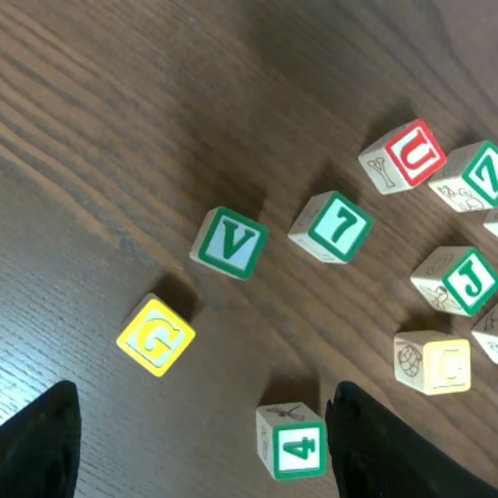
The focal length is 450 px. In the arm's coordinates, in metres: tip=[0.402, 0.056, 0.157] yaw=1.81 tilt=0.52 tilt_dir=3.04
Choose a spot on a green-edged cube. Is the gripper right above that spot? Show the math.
Green-edged cube: at (331, 227)
Where the gripper would land: (148, 323)
Gap right in the picture ≈ 0.098 m
Gap up in the picture ≈ 0.050 m
Picture right, in the arm's axes = (cos(yaw), sin(yaw)) = (cos(1.81), sin(1.81)) = (-0.237, 0.972)
Picture up, in the arm's axes = (-sin(yaw), cos(yaw)) = (-0.972, -0.237)
Move = gap right * picture right + gap up * picture up = 0.098 * (-0.237, 0.972) + 0.050 * (-0.972, -0.237) = (-0.072, 0.083) m
Goal = tip + move = (0.402, 0.056) + (-0.072, 0.083) = (0.330, 0.139) m
Length of the move = sqrt((-0.072)^2 + 0.083^2) = 0.110 m
Lined up (within 0.02 m)? 0.110 >= 0.02, so no
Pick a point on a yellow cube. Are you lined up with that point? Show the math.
Yellow cube: at (157, 338)
Where the gripper would land: (148, 323)
Gap right in the picture ≈ 0.004 m
Gap up in the picture ≈ -0.008 m
Picture right, in the arm's axes = (cos(yaw), sin(yaw)) = (cos(1.81), sin(1.81)) = (-0.237, 0.972)
Picture up, in the arm's axes = (-sin(yaw), cos(yaw)) = (-0.972, -0.237)
Move = gap right * picture right + gap up * picture up = 0.004 * (-0.237, 0.972) + (-0.008) * (-0.972, -0.237) = (0.007, 0.006) m
Goal = tip + move = (0.402, 0.056) + (0.007, 0.006) = (0.409, 0.062) m
Length of the move = sqrt(0.007^2 + 0.006^2) = 0.009 m
Lined up (within 0.02 m)? 0.009 < 0.02, so yes
